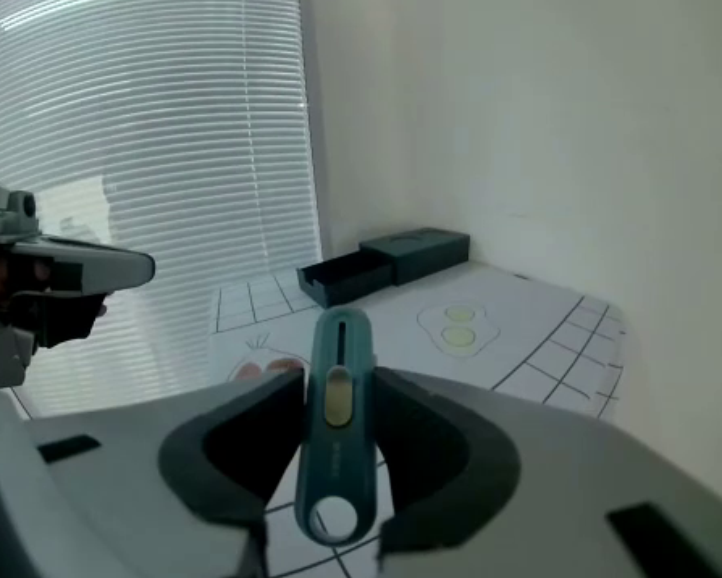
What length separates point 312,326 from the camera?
0.38 metres

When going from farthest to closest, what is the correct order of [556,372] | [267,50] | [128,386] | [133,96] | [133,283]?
[128,386]
[267,50]
[133,96]
[556,372]
[133,283]

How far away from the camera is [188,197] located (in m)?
0.46

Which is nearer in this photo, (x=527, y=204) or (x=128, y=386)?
(x=527, y=204)

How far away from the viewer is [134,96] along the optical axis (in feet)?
1.01

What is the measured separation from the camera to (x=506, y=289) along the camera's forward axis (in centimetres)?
43.2

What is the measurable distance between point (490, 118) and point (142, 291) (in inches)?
35.44

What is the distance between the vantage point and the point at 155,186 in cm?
41.5

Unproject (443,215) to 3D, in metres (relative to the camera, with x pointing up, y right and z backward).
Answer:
(0.192, 0.223, -0.619)

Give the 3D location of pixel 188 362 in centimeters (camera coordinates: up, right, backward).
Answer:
(-22.0, -47.4, -58.5)

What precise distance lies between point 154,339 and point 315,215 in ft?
1.81

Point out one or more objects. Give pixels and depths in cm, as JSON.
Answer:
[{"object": "teal utility knife", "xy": [335, 425], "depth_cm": 8.8}]

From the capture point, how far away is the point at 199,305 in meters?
0.56

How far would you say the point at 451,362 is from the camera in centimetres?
29.3

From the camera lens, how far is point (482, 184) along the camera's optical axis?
0.49 metres

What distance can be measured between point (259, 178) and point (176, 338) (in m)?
0.48

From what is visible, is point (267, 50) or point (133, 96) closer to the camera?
point (133, 96)

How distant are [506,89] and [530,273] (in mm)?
380
